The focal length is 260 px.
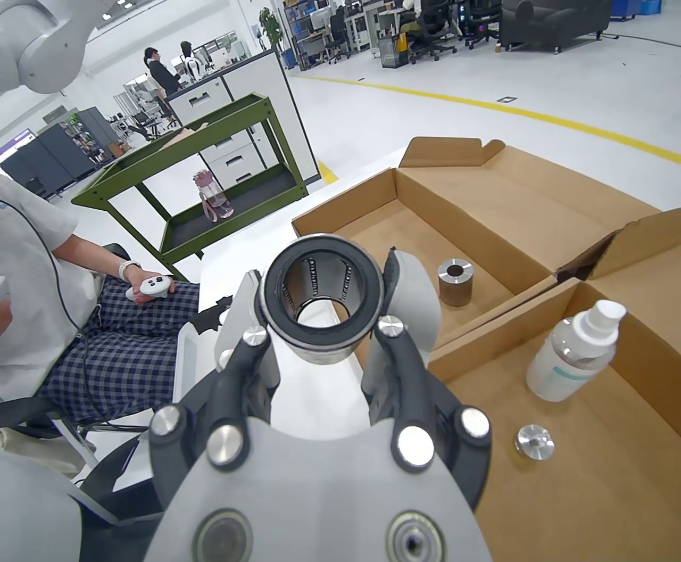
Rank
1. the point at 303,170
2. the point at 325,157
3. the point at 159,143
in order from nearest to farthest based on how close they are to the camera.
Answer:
the point at 159,143, the point at 303,170, the point at 325,157

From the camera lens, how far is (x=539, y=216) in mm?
325

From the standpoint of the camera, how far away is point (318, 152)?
2.458 m

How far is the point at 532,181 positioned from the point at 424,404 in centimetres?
53.0

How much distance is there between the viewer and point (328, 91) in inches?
159.46

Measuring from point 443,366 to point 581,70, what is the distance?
3.341m

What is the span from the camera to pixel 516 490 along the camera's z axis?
0.193m

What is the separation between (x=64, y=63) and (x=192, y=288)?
0.494 m

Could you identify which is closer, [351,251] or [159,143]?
[351,251]

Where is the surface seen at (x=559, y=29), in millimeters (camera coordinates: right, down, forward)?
(2399, -2499, 2224)

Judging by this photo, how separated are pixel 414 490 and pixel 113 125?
295.81 inches

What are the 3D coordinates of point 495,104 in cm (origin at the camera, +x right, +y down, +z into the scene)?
(138.8, -138.7, 197.3)

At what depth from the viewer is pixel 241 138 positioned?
1.838 m

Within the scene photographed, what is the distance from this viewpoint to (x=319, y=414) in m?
0.297

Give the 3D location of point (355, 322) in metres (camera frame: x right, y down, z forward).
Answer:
(0.010, 0.020, 0.101)

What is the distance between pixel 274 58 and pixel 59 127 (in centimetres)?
557.0

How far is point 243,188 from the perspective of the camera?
4.145 feet

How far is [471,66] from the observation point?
277.5 centimetres

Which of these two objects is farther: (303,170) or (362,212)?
(303,170)

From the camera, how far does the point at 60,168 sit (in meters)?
4.587

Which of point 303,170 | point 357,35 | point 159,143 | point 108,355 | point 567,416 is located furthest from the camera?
point 357,35

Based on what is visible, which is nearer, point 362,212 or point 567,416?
point 567,416

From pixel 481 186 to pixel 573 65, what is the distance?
3204mm
